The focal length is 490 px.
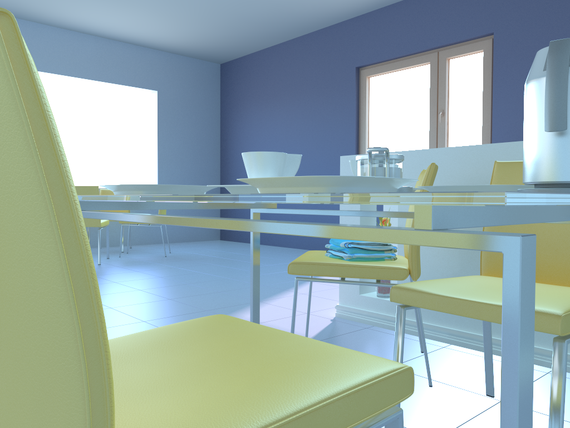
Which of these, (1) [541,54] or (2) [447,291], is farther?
(2) [447,291]

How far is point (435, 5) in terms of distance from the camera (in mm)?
4481

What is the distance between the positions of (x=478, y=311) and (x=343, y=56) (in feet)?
15.4

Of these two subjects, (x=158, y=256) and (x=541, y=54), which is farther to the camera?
(x=158, y=256)

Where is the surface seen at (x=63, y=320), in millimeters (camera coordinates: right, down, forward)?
(-154, 74, 344)

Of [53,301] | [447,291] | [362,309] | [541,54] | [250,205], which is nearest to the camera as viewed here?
[53,301]

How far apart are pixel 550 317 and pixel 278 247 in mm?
5222

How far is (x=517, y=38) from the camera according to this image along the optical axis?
13.0ft

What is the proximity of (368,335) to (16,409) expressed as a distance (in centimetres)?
186

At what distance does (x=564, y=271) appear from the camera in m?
1.25

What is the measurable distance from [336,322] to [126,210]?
13.3 ft

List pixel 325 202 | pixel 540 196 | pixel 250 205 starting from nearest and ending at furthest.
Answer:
pixel 540 196 → pixel 325 202 → pixel 250 205

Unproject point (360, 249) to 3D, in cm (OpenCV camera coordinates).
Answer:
(25, 12, 165)

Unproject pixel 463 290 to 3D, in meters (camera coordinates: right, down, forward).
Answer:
(0.40, 0.17, 1.12)

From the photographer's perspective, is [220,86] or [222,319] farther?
[220,86]

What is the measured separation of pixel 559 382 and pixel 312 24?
510 cm

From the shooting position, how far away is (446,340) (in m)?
2.02

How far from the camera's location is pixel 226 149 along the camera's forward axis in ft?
22.7

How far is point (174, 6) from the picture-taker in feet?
16.1

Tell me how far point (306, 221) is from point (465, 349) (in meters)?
3.88

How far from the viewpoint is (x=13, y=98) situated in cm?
31

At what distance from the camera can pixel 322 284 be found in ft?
11.2

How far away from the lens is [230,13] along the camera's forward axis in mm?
5099
